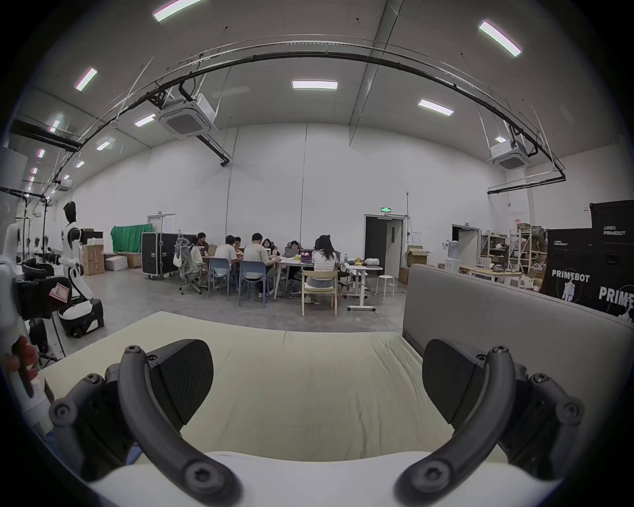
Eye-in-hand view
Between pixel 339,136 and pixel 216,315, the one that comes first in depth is pixel 216,315.
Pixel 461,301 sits 64 cm from the camera.
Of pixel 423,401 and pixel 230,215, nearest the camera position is pixel 423,401.
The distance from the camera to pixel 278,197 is 583 cm.
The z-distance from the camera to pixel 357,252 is 600 cm.
